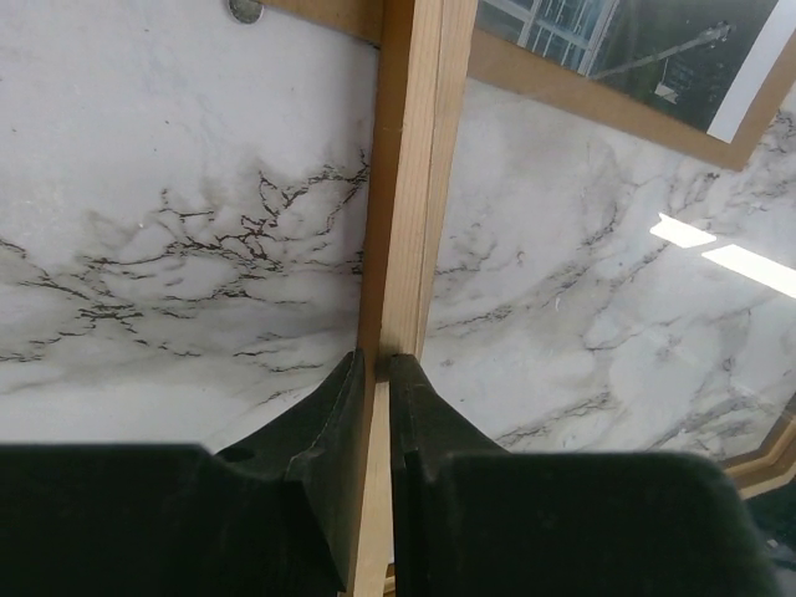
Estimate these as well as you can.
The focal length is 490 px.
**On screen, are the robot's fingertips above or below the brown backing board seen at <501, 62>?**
The robot's fingertips appear below the brown backing board seen at <501, 62> in the photo.

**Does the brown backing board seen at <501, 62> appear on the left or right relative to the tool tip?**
It's right for the brown backing board seen at <501, 62>.

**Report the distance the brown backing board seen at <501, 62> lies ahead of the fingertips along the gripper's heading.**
Close to 58 mm.

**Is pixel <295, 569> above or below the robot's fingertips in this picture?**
In the picture, pixel <295, 569> is below the robot's fingertips.

